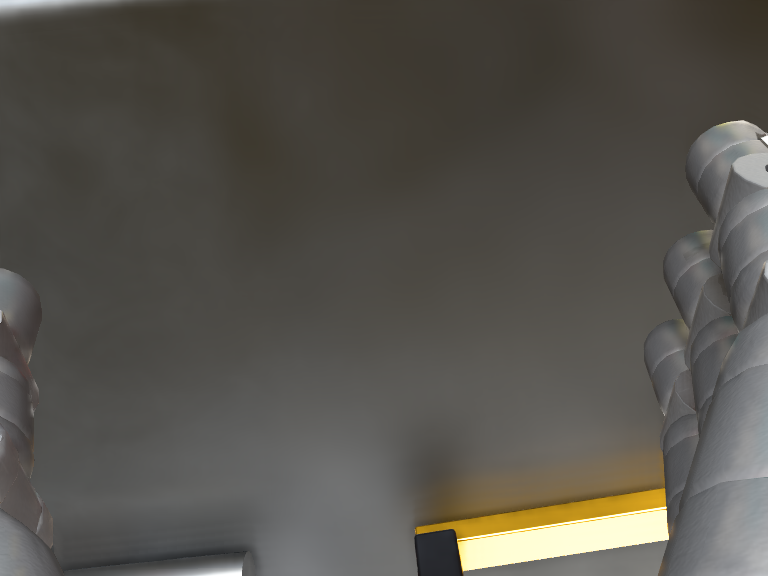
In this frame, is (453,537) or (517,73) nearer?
(517,73)

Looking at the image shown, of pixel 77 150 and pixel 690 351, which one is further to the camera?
pixel 77 150

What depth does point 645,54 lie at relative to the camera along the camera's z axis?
28.8 cm

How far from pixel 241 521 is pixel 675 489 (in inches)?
15.90

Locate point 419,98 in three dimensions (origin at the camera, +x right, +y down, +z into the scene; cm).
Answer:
(1.6, -8.8, 29.4)

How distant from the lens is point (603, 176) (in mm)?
322

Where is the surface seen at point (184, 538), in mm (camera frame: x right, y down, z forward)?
(-147, 184, 467)

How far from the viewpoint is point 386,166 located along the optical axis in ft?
1.023

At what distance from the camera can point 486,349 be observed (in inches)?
15.02

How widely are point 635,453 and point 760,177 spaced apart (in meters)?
0.388

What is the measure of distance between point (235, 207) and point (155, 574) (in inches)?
11.55

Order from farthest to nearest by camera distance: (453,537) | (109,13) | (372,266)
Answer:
(453,537) > (372,266) > (109,13)

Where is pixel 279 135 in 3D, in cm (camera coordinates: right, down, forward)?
(-4.9, -7.2, 30.0)

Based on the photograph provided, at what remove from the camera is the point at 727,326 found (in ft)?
0.345

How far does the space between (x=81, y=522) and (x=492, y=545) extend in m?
0.295

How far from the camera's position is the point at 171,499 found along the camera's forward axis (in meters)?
0.442

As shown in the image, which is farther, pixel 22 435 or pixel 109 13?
pixel 109 13

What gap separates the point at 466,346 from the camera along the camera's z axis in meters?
0.379

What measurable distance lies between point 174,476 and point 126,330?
0.410 feet

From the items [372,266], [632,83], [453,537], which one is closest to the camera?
[632,83]

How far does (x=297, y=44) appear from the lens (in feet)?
0.911

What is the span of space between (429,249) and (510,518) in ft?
0.777

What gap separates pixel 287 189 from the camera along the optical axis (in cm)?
31.6
